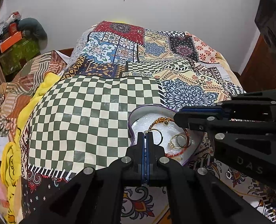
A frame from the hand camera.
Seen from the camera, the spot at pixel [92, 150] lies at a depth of 14.7 cm.
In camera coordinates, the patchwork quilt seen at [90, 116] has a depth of 17.9 cm.
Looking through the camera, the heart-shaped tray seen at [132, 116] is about 16.4 cm away.
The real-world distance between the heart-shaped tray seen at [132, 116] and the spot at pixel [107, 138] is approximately 4.9 cm.
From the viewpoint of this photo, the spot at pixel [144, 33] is 53.6 cm away.
